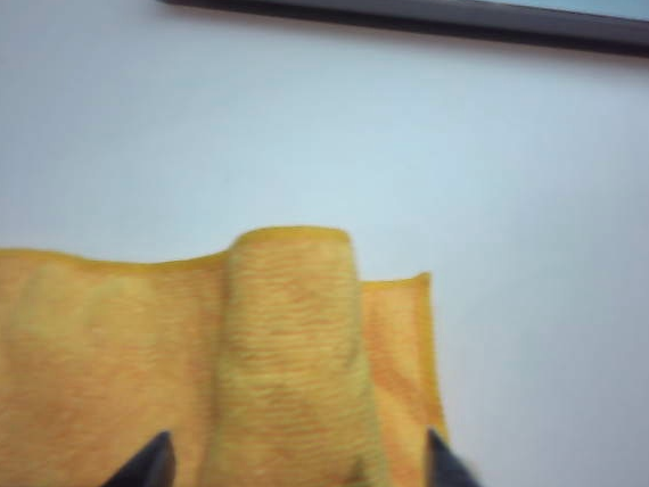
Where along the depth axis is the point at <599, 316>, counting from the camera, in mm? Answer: 201mm
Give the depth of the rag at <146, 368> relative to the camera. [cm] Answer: 16.6cm
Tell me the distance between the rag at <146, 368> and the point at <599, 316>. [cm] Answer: 16.8cm
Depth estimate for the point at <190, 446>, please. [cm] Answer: 15.5cm
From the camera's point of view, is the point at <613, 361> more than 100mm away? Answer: yes
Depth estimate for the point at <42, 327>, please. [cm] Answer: 16.8cm
